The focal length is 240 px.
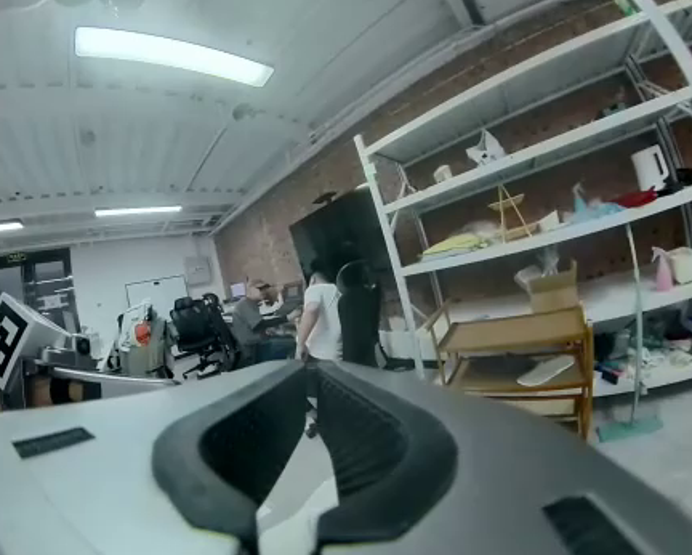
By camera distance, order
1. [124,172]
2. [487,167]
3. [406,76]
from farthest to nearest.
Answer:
[124,172] → [406,76] → [487,167]

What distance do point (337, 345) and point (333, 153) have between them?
1965mm

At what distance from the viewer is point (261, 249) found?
3528mm

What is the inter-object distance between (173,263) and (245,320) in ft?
9.676

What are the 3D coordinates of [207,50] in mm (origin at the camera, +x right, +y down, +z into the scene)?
(-724, -1214, 817)

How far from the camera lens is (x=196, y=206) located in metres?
3.442

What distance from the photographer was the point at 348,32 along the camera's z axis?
1.282 meters

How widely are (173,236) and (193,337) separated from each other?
2174 mm

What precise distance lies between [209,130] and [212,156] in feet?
1.768

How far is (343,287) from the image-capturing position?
4.154ft

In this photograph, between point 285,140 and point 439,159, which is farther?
point 285,140

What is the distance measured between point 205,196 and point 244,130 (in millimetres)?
1638

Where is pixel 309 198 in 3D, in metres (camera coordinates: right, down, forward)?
(-0.418, -0.937, 2.709)

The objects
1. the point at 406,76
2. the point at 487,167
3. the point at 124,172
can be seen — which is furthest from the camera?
the point at 124,172

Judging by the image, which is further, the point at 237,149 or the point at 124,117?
the point at 237,149

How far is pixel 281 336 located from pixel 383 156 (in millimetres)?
1886

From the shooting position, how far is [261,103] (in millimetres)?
1818

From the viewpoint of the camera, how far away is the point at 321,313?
5.139 feet

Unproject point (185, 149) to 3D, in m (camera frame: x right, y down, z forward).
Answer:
(-1.755, -1.370, 2.041)

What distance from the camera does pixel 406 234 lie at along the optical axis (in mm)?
2053

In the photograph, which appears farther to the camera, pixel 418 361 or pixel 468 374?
pixel 418 361

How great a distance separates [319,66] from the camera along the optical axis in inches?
61.87

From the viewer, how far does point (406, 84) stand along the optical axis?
1680mm
